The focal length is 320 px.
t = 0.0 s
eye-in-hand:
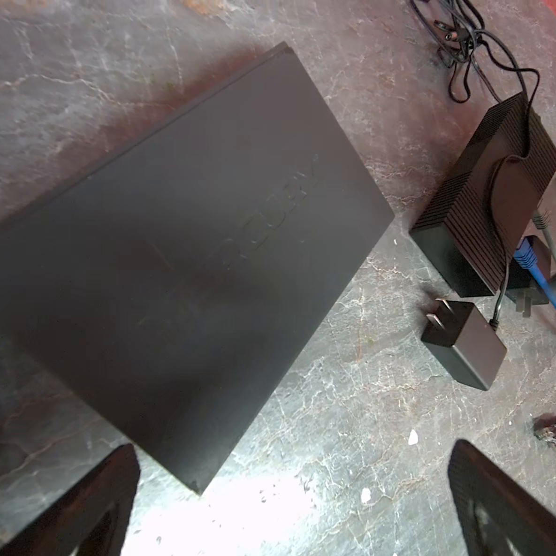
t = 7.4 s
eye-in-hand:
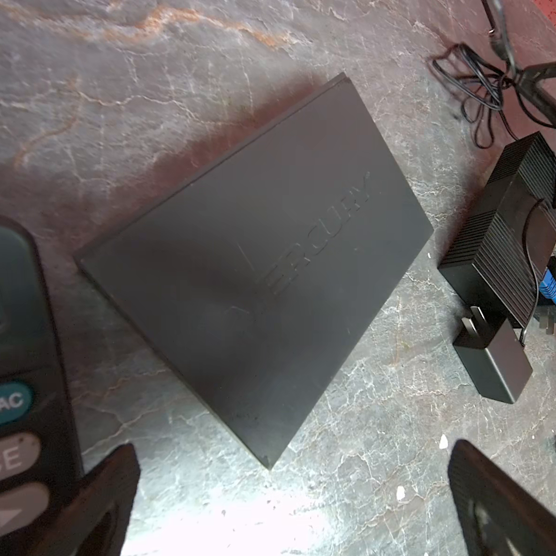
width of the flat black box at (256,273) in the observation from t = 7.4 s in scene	10 cm.
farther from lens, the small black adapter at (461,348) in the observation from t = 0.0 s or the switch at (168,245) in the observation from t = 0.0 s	The small black adapter.
